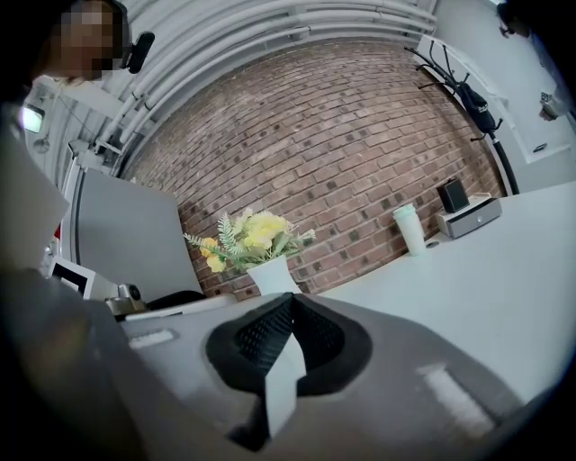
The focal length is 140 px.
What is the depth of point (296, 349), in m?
0.28
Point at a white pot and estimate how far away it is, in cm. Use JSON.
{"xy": [273, 277], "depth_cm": 22.8}
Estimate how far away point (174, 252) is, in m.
0.53
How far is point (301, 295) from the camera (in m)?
0.10
